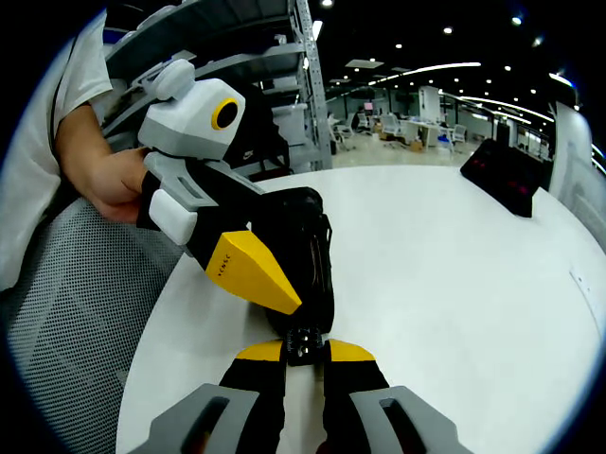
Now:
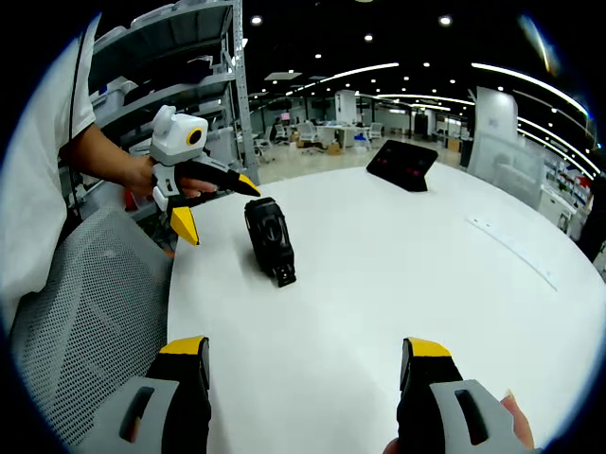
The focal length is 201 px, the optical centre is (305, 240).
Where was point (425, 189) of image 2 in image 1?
[529, 215]
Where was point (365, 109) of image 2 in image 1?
[448, 109]
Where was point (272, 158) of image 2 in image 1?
[352, 146]
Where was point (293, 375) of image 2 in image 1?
out of view
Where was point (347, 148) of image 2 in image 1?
[429, 147]
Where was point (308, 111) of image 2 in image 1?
[391, 103]
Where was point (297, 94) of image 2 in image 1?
[380, 84]
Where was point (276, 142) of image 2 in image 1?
[359, 131]
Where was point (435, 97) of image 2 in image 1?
[516, 107]
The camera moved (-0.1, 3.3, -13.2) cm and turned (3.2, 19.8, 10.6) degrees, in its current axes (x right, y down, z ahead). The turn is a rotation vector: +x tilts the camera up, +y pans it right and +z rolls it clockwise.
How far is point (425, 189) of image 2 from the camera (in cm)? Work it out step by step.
Match in image 1: (529, 215)
Lens distortion: too large to triangulate
Estimated depth ≈ 47.9 cm
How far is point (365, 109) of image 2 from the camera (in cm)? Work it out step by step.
Match in image 1: (448, 109)
Lens distortion: too large to triangulate
Estimated depth ≈ 470.5 cm
